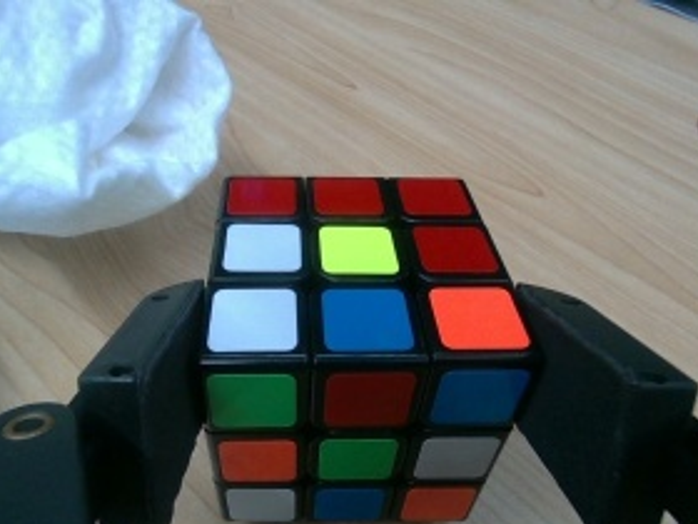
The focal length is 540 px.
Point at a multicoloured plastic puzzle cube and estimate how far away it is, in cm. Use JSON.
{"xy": [367, 360], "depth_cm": 7.6}
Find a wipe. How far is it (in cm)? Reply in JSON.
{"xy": [53, 101], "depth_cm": 11.8}
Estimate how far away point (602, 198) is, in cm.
19.9
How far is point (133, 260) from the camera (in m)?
0.176
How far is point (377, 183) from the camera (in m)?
0.105
